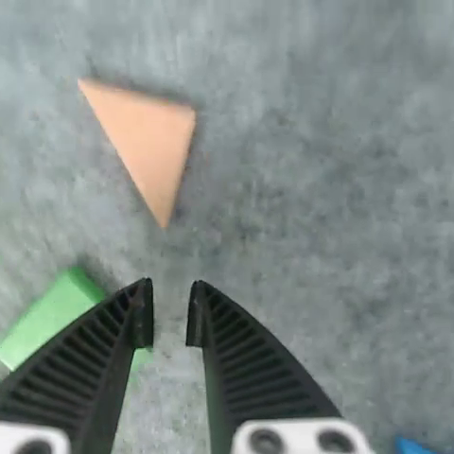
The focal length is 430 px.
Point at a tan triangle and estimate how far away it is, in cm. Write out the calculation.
Location: (146, 137)
Edges: (118, 155), (195, 111)
Apparent span = √((195 - 118)² + (155 - 111)²) = 89 px
Real span ≈ 2.6 cm
Depth = focal length · real span / apparent span = 430 · 2.6 / 89 = 12.6 cm
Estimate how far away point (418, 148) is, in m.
0.125
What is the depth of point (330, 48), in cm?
12.3
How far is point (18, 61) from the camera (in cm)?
12.9
